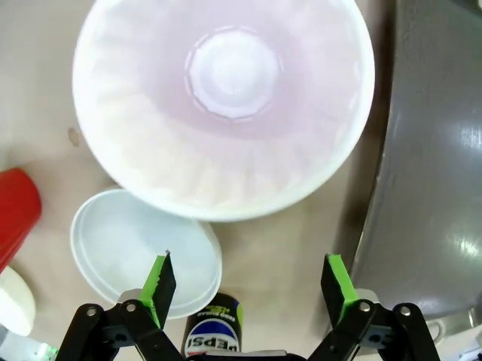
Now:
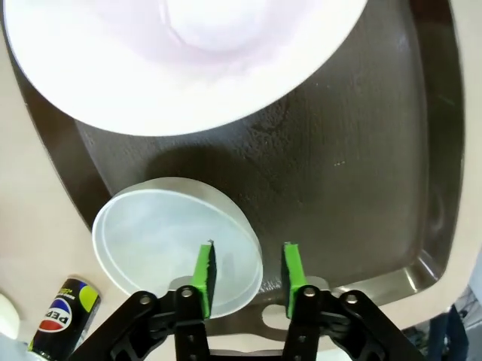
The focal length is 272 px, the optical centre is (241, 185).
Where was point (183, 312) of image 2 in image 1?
on the gripper
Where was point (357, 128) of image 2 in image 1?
out of view
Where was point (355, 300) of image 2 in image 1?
on the gripper
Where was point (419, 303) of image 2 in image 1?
[453, 340]
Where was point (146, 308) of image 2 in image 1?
on the gripper
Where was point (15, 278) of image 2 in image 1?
[77, 268]
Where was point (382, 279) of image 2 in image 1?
[457, 316]
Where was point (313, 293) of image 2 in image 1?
on the gripper
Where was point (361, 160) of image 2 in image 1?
out of view
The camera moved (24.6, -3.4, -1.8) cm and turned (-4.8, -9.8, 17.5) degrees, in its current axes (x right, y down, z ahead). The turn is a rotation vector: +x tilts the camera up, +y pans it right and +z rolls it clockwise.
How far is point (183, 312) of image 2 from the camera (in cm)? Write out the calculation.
In image 1: it moves with the camera, so can't triangulate
Estimated depth ≈ 9.1 cm
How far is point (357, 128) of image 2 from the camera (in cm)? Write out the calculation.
In image 1: out of view, so can't triangulate
Estimated depth ≈ 17.0 cm
